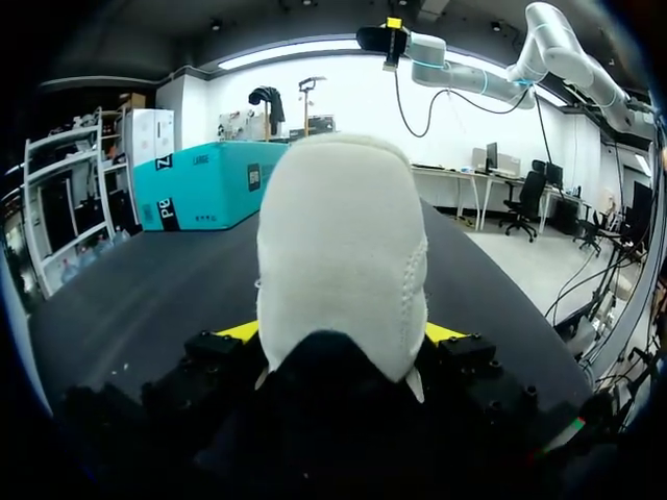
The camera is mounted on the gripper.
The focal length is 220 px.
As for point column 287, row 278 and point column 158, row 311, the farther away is point column 158, row 311.
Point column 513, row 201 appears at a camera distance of 2325 mm.
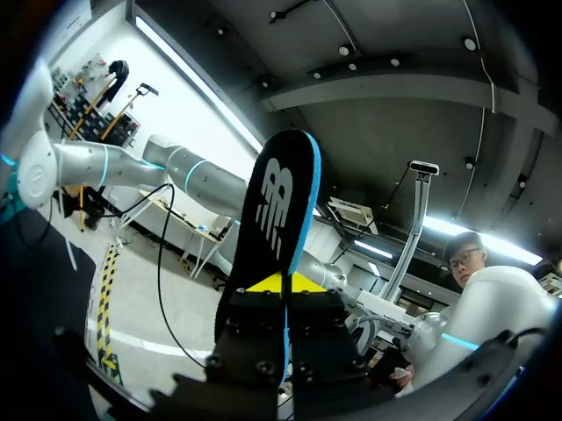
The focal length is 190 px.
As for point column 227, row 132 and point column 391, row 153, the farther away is point column 227, row 132.
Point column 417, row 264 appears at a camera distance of 4257 mm.
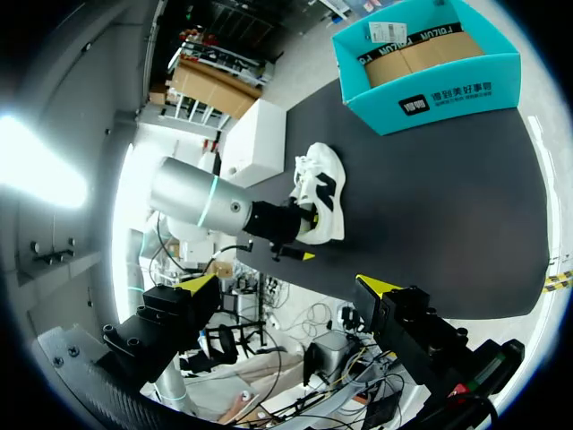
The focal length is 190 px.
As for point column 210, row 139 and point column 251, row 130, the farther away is point column 210, row 139.
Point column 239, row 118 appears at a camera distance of 3682 mm.
